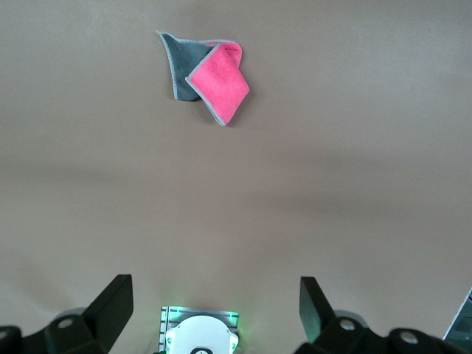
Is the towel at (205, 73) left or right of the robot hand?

left

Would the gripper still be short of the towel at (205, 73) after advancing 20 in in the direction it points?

no

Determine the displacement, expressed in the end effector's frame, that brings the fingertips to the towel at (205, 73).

left: 1.7 in, up: 7.9 in, forward: 13.9 in

